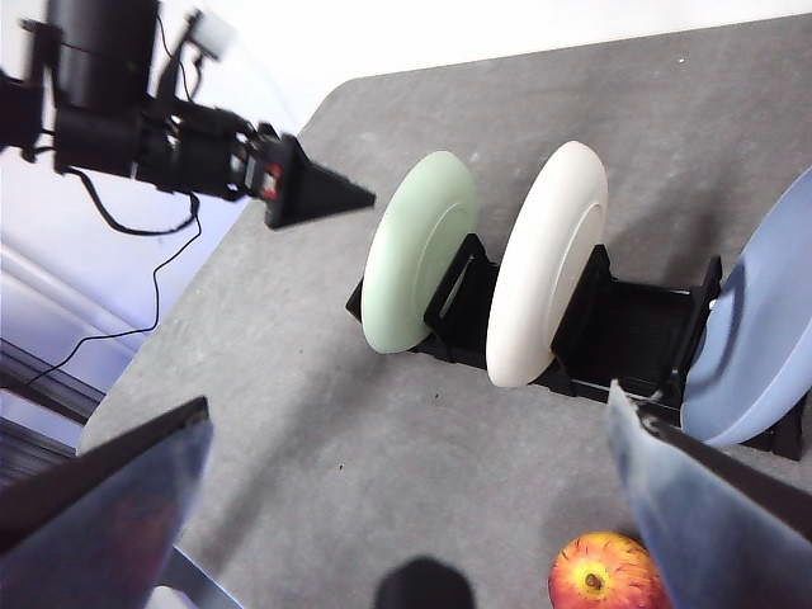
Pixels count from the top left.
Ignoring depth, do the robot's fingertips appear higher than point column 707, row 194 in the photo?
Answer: No.
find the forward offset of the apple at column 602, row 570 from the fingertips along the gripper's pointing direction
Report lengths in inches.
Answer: 6.1 in more.
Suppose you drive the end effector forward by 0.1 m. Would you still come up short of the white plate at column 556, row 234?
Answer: Yes
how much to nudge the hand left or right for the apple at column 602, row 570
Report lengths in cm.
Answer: About 11.5 cm right, I think.
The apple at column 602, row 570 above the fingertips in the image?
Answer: No.
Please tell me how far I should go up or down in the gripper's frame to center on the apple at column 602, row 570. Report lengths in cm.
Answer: You'd move 21.0 cm down.
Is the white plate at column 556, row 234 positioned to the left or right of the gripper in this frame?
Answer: Confirmed: right.
